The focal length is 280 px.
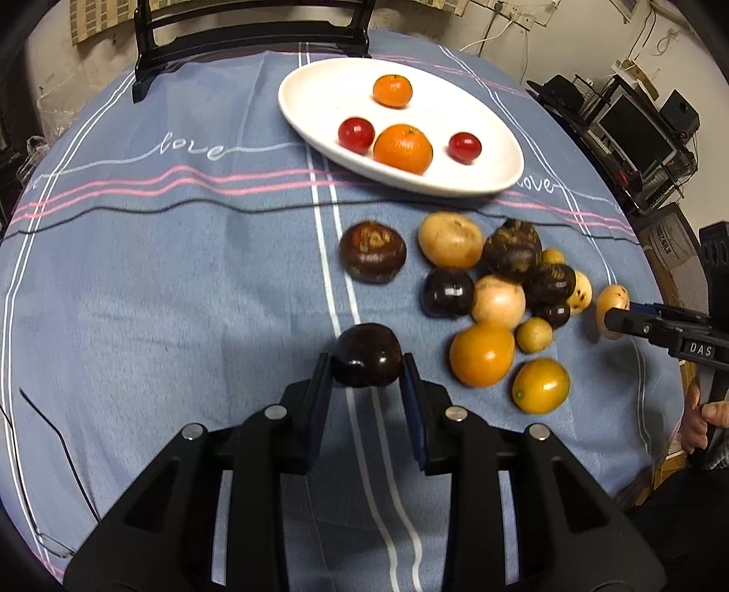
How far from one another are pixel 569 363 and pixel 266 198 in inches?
10.62

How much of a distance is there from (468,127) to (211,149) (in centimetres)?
28.0

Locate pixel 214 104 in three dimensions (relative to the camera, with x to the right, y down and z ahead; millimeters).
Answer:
(-162, -199, 221)

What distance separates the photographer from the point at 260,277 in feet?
0.52

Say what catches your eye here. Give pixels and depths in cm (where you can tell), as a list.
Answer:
- dark purple round fruit (365, 354): 11.1 cm
- white oval plate (479, 181)
- blue striped tablecloth (182, 273): 14.5 cm

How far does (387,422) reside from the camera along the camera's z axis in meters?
0.14

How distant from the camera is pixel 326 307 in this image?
0.533 ft

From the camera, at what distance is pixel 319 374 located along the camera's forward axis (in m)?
0.10

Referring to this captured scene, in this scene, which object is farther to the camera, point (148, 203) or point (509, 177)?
point (509, 177)

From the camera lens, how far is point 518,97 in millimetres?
394

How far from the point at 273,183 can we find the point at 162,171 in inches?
3.91

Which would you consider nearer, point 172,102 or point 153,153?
point 153,153

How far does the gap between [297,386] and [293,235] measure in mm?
111

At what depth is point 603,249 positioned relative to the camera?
0.26 meters

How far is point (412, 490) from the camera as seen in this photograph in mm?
122

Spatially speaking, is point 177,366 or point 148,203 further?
point 148,203

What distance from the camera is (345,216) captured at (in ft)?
0.63

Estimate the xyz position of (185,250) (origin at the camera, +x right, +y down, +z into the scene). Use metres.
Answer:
(-0.114, -0.024, 0.151)
